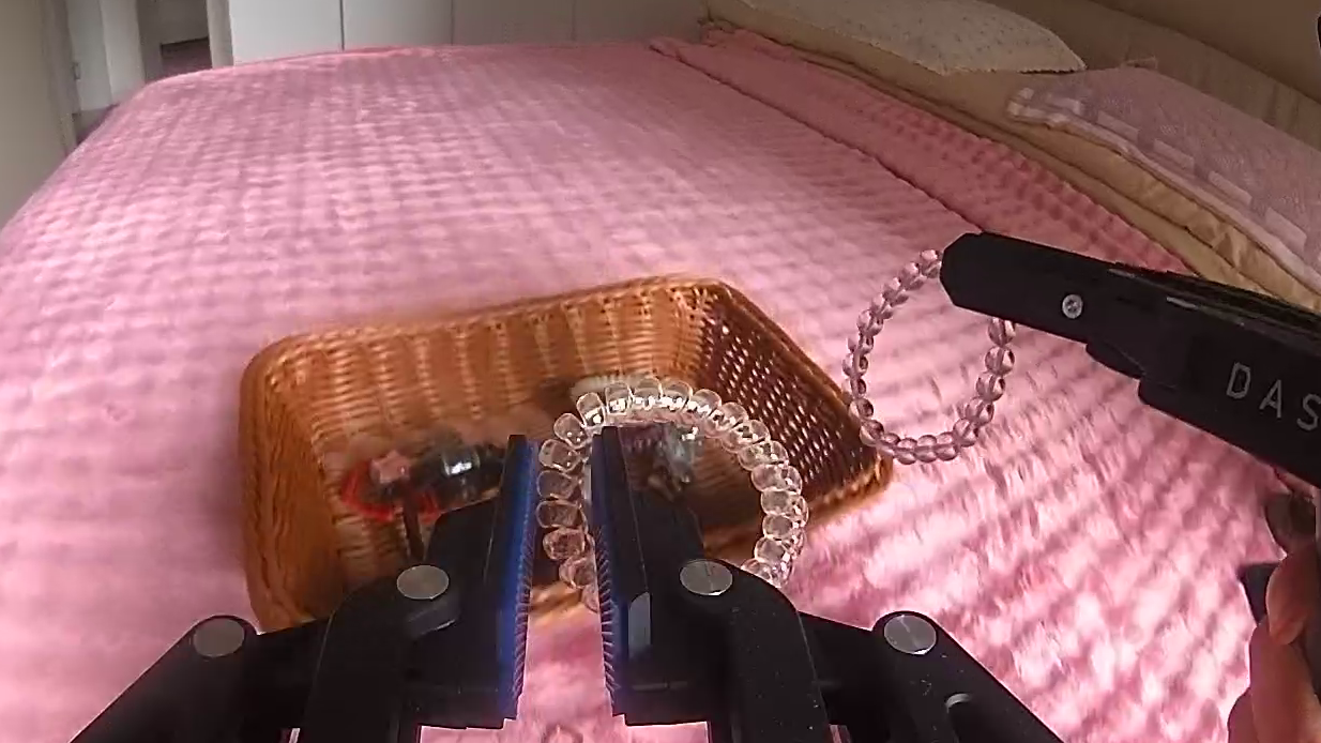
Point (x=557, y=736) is 0 centimetres above the bed.
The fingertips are 17 centimetres off the bed.
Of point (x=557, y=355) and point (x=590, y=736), point (x=557, y=355) is higher.
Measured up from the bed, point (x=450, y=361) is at 3 centimetres.
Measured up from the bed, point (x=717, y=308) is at 5 centimetres.
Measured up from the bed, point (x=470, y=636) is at 19 centimetres.
